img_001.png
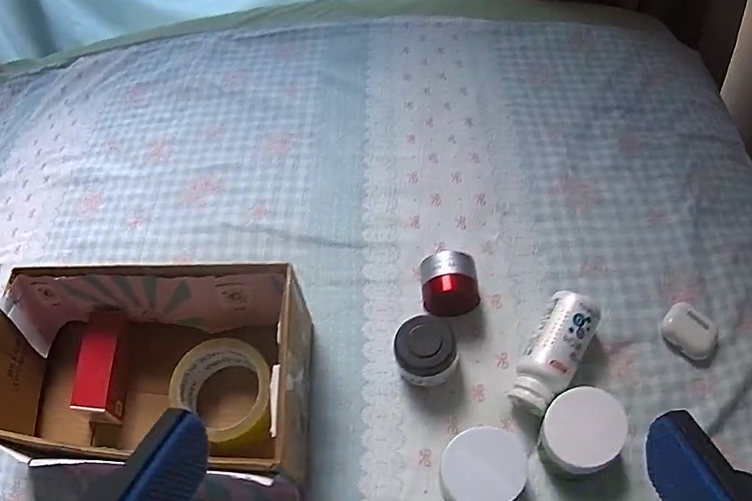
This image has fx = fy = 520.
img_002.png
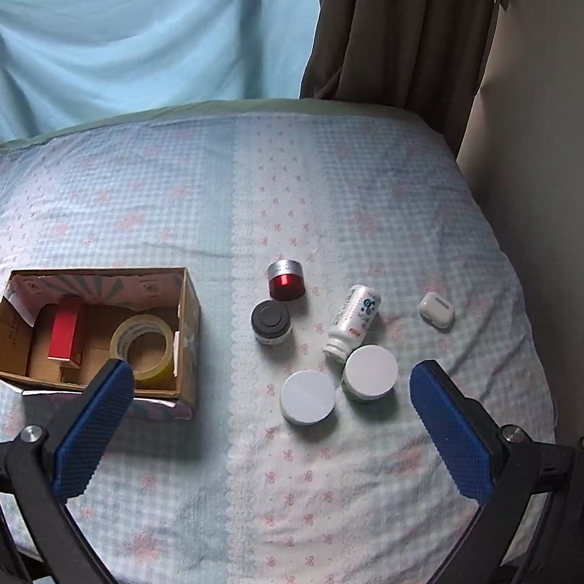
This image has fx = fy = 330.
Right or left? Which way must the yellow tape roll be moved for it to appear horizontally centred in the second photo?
Right

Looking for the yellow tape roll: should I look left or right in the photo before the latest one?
Left

